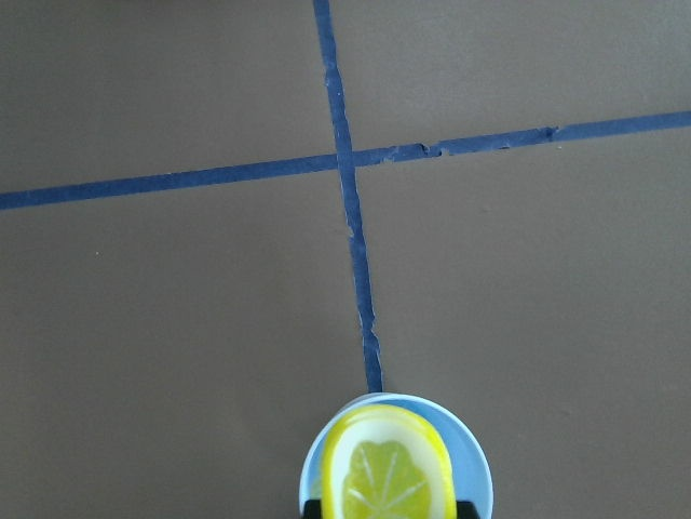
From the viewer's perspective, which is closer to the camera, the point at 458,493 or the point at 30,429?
the point at 458,493

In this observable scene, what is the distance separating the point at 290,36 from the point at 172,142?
97 mm

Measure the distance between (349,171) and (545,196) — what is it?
119 millimetres

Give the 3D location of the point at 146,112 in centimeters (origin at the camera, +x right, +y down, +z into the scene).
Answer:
(-11.9, -8.6, 29.7)

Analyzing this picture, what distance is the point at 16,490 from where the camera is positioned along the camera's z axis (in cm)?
26.8

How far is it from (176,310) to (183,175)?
79mm

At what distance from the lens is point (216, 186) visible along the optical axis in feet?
0.961

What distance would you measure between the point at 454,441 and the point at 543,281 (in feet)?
0.399

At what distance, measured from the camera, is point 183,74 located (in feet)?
0.987

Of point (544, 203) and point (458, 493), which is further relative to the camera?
point (544, 203)

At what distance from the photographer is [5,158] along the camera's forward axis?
0.291 metres

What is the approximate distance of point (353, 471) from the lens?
5.81 inches

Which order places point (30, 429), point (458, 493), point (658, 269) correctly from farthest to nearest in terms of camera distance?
point (658, 269) > point (30, 429) > point (458, 493)

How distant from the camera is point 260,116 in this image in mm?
299

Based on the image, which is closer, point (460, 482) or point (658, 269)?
point (460, 482)

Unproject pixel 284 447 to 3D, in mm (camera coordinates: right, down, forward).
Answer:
(-34, 105, 276)

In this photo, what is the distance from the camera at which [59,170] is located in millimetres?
291

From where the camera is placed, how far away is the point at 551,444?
28.2cm

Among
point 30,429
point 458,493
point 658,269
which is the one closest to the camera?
point 458,493

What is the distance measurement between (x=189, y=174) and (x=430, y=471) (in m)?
0.219

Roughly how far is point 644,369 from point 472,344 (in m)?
0.102

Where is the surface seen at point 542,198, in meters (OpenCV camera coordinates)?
(0.117, -0.036, 0.300)

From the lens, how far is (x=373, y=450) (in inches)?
5.88
